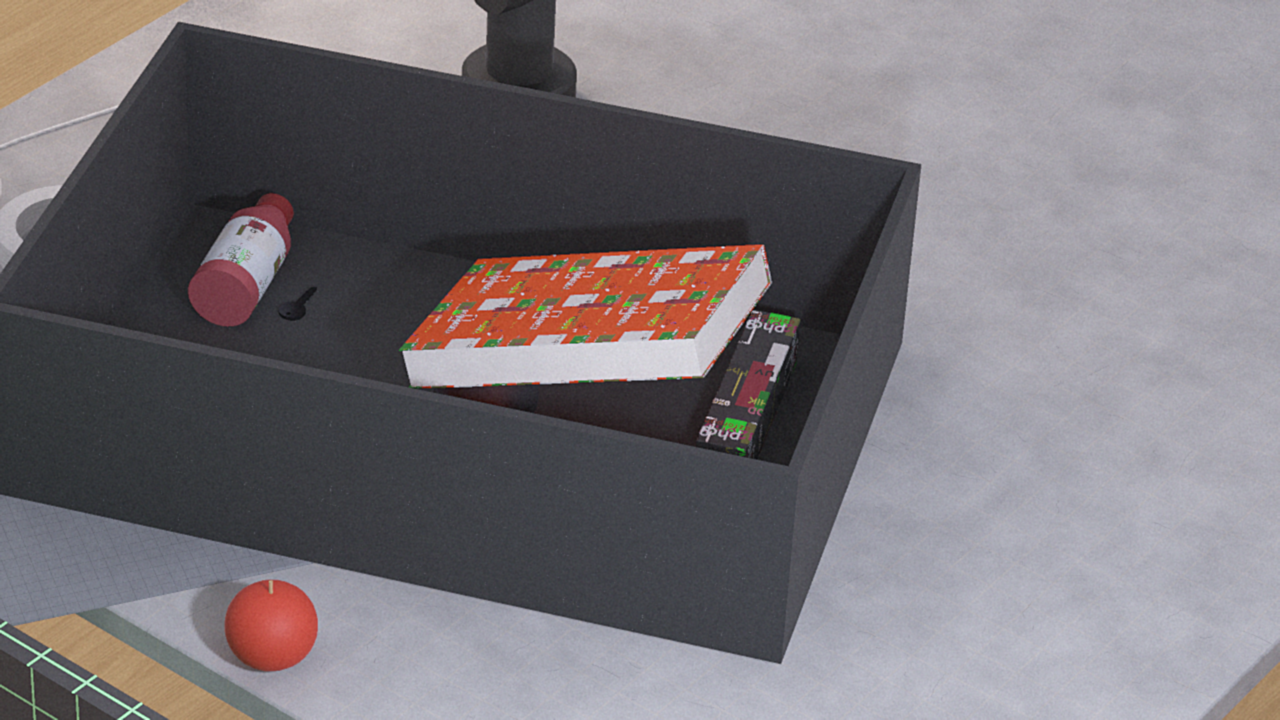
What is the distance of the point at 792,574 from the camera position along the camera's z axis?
275.8 cm

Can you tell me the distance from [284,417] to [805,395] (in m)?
0.456

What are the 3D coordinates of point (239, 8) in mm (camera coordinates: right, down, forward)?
(-350, -307, 3454)

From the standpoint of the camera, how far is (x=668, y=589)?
2.782 meters

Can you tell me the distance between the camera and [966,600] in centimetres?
286.3

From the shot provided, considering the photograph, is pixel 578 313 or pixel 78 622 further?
pixel 78 622

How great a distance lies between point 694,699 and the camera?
9.069ft

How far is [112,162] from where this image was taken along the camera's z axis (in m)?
2.998

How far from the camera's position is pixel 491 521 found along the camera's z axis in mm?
2789

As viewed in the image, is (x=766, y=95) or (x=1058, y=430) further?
(x=766, y=95)

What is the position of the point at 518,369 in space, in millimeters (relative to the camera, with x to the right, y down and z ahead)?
(-88, 7, 2856)

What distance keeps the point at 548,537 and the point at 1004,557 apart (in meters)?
0.354

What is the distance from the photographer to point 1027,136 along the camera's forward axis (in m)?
3.351

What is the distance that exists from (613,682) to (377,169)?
554 millimetres

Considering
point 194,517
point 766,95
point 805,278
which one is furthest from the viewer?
point 766,95

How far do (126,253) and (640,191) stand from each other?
403 millimetres

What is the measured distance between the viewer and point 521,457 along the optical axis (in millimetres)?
2748
